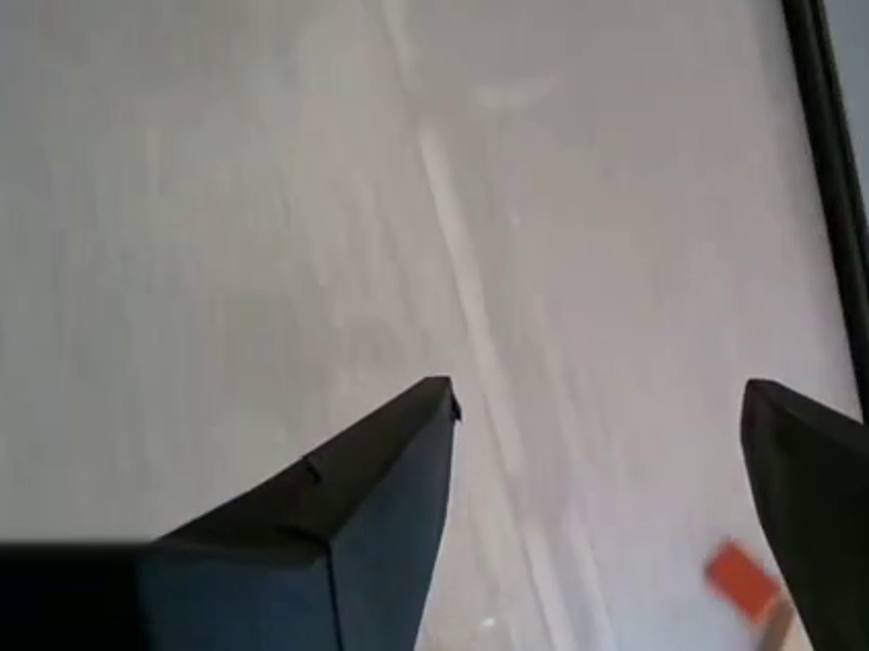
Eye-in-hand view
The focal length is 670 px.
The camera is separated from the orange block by forty-four centimetres.
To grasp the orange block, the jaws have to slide right.
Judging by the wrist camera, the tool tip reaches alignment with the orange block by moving down.
